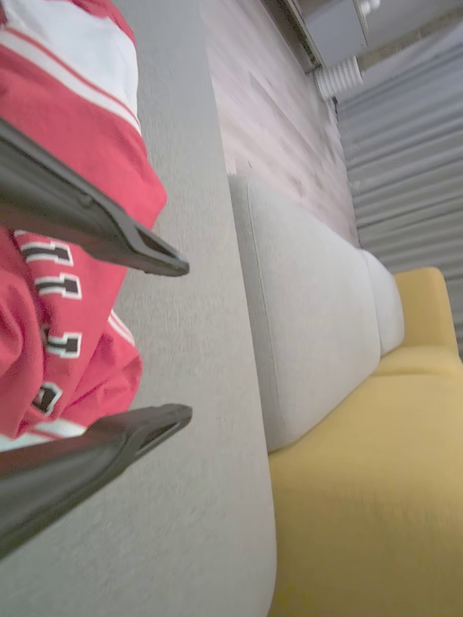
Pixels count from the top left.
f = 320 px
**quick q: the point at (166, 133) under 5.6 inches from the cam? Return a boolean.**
false

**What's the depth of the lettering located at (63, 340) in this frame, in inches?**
around 6 inches

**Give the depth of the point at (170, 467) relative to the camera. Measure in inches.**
around 10 inches

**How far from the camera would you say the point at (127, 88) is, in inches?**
around 10 inches

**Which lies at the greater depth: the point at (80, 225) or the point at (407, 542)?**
the point at (407, 542)

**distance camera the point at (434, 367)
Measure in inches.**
around 58 inches

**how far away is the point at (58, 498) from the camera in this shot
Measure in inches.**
around 2 inches

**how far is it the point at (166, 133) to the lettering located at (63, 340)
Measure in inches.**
around 11 inches

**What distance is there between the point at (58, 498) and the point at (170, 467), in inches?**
around 9 inches

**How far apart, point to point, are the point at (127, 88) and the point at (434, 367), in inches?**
around 65 inches

